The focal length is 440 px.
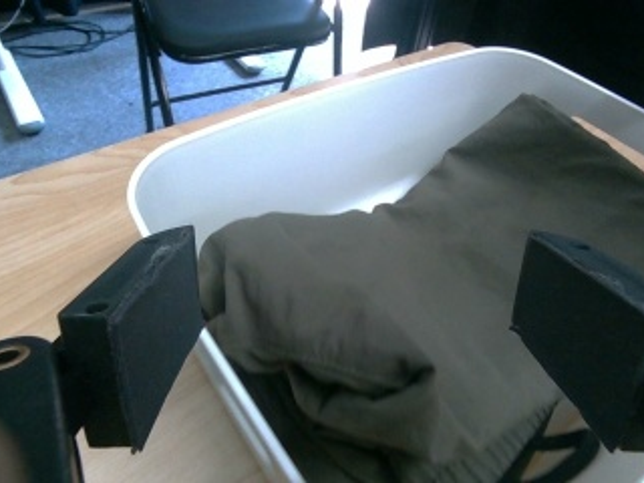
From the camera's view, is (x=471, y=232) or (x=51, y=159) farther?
(x=51, y=159)

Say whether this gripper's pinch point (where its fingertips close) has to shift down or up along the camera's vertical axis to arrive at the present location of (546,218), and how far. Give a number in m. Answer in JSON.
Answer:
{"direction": "up", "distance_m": 0.021}

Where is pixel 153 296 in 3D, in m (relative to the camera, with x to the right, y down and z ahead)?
(-0.030, 0.010, 0.077)

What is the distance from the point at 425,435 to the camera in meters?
0.122

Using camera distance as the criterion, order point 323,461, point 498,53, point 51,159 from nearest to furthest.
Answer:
point 323,461 < point 498,53 < point 51,159

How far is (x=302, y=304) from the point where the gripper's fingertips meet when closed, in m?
0.029

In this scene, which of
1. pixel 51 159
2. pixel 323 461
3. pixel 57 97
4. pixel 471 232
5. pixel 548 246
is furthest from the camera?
pixel 57 97

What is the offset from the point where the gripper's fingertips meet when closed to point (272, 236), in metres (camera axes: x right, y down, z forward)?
(-0.027, -0.009, 0.054)

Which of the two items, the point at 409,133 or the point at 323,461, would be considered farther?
the point at 409,133

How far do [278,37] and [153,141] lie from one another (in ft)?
2.092

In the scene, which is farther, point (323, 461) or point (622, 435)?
point (323, 461)

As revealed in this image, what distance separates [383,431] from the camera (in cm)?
12.2

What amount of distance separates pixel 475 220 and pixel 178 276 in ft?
0.719

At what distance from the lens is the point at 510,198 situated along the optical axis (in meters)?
0.274

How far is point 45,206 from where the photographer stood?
28.6 centimetres

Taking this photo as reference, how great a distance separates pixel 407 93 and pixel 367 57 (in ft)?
3.709

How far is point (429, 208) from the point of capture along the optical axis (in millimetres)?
282

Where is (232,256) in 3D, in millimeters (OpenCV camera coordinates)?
(-32, 5, 157)

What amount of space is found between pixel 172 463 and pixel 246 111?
0.280 m

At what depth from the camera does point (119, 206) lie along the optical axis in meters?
0.293

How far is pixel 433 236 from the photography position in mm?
268

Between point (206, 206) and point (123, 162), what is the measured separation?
13.8 centimetres

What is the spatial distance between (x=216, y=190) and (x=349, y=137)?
0.088 m

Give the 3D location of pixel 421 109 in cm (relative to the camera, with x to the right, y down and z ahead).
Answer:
(6.5, -8.6, 28.6)

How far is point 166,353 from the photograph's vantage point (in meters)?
0.083

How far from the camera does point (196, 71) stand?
156.0 cm

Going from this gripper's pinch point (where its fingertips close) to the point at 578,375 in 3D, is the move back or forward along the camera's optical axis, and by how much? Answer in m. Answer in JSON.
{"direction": "back", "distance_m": 0.032}
